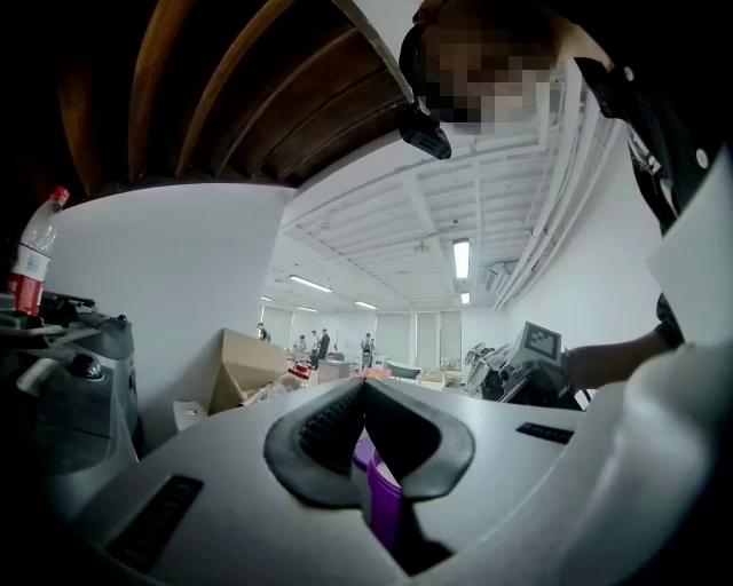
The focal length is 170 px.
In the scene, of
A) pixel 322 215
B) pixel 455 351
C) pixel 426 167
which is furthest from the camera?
pixel 455 351

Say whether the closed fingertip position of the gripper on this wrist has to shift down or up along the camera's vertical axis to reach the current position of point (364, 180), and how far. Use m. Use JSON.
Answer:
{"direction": "up", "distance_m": 0.944}

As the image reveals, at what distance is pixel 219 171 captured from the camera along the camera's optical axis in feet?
2.533

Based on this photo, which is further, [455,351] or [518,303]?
[455,351]

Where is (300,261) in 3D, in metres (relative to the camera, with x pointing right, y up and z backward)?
(-1.206, 0.632, -3.243)

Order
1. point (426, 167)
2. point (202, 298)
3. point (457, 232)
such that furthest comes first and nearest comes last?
point (457, 232), point (426, 167), point (202, 298)

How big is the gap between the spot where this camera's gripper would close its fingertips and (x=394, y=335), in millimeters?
5436

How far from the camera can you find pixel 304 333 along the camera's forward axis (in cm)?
552.6

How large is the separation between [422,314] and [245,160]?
5.197m

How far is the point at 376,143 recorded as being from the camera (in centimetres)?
97.4

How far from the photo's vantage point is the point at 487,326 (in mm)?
4207

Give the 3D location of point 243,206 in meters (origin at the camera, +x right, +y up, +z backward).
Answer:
(-0.904, 0.665, -1.081)

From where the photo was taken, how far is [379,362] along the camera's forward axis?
535.7 centimetres

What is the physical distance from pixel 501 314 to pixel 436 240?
12.680 feet

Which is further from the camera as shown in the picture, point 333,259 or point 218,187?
point 333,259

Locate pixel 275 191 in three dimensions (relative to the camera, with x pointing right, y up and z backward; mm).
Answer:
(-780, 921, -1327)

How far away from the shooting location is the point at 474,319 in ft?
14.409

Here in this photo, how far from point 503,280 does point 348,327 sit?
4.397m

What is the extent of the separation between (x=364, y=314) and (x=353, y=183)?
14.787ft

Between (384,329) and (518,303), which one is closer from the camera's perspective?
(518,303)

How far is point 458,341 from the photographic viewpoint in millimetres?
4563

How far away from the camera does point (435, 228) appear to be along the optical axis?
1.832m

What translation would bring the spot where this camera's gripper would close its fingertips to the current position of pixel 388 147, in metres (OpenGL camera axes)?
(0.164, 1.006, -0.804)

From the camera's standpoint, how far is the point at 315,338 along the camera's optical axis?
542.2 cm

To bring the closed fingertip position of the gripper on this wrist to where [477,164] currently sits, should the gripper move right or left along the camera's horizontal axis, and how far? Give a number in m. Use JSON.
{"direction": "right", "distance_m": 0.786}

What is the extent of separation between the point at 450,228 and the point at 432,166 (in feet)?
3.957

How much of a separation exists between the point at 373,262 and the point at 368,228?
1060mm
